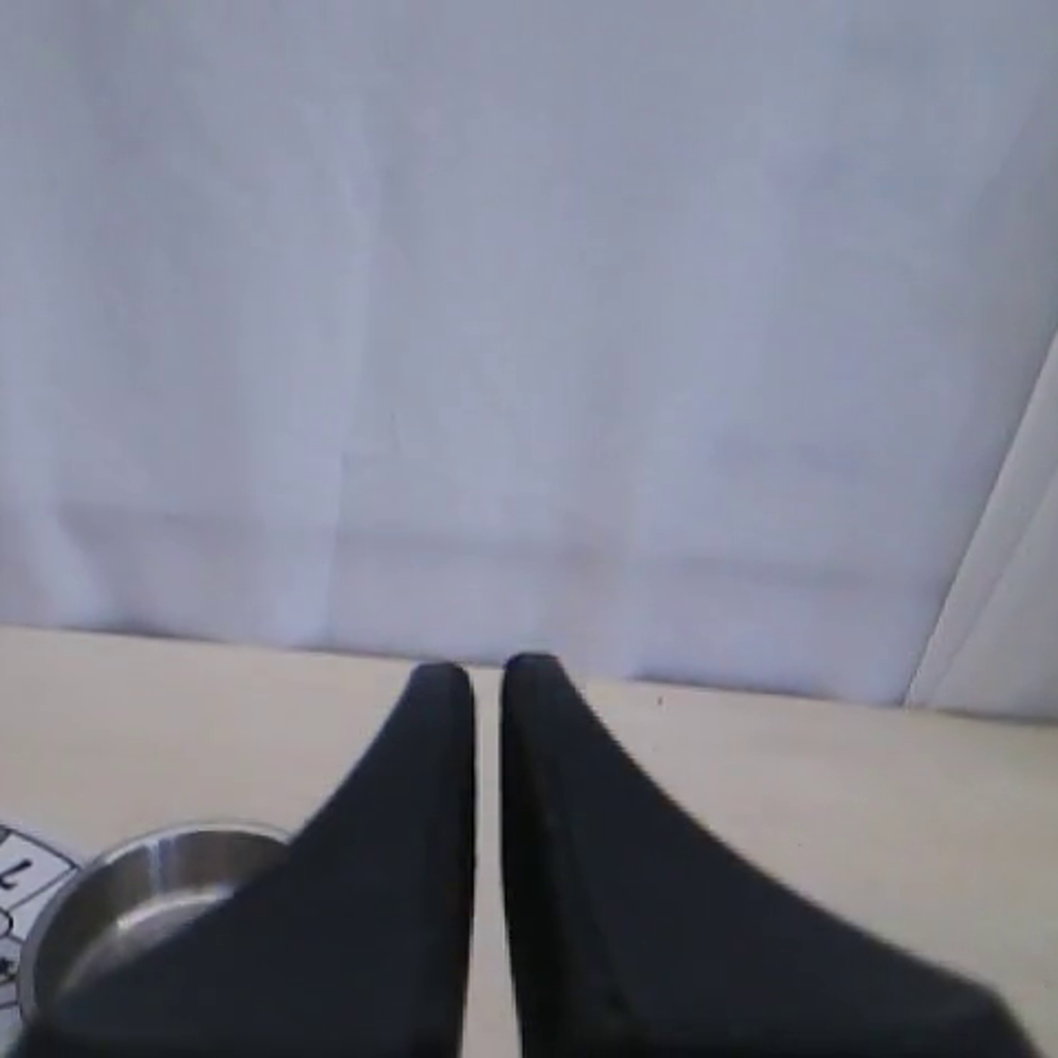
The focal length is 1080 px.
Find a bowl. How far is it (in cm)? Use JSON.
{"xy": [168, 876], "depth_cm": 65.5}
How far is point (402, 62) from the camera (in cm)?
70.1
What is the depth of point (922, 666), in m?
0.870
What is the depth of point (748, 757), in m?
0.819
